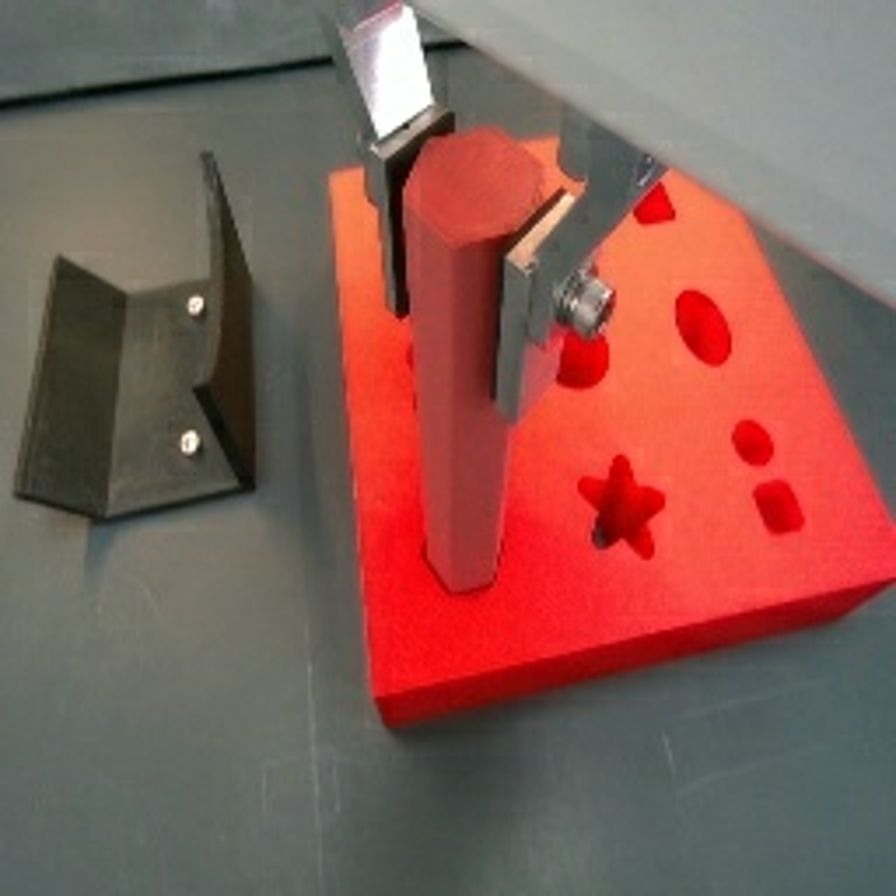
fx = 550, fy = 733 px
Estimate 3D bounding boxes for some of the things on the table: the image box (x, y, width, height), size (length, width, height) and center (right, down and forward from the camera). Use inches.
black plastic bracket: [14, 154, 242, 364]; [4.5, 4.2, 2.6]; [-6.4, -1.5, 11.3] in

